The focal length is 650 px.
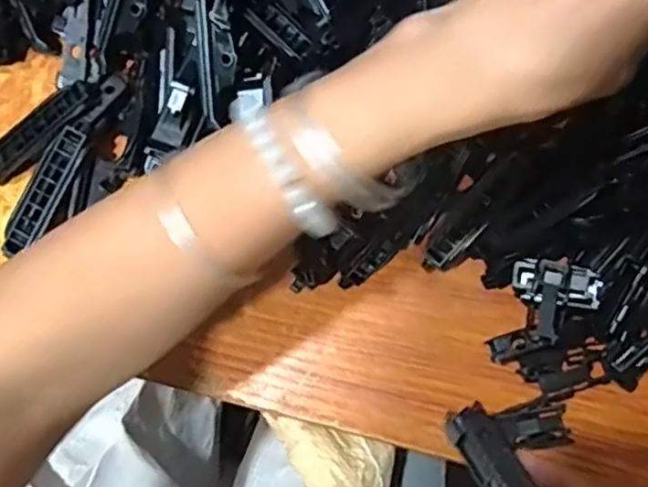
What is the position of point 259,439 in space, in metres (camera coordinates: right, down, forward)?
(-0.043, 0.133, 0.457)

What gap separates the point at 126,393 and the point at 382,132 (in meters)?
0.359

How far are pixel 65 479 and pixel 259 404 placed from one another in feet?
0.623

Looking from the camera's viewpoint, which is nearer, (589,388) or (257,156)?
(257,156)

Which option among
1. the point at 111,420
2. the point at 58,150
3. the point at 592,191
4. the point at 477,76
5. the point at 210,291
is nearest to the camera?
the point at 477,76

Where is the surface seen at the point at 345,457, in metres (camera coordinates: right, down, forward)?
(0.014, 0.130, 0.406)

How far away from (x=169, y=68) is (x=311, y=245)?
0.127 meters

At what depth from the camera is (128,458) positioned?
0.480 metres

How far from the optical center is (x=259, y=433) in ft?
1.519

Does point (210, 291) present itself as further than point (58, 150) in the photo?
No

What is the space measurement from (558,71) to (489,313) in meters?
0.165

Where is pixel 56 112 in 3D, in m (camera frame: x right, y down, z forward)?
(-0.145, -0.073, 0.364)

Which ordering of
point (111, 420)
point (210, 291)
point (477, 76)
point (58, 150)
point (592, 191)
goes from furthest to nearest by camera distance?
point (111, 420) > point (58, 150) > point (592, 191) > point (210, 291) > point (477, 76)

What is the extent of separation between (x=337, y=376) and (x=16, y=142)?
0.219m

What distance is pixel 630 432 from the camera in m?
0.329

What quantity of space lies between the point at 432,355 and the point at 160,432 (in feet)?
0.934

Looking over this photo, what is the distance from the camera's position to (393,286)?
0.356 meters

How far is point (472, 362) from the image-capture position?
0.342 metres

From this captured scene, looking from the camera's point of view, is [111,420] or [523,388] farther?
[111,420]

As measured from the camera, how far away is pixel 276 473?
1.422 ft

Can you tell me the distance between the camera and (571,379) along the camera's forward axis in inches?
13.06

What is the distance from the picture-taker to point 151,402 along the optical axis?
532mm

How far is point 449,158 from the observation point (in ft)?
1.118
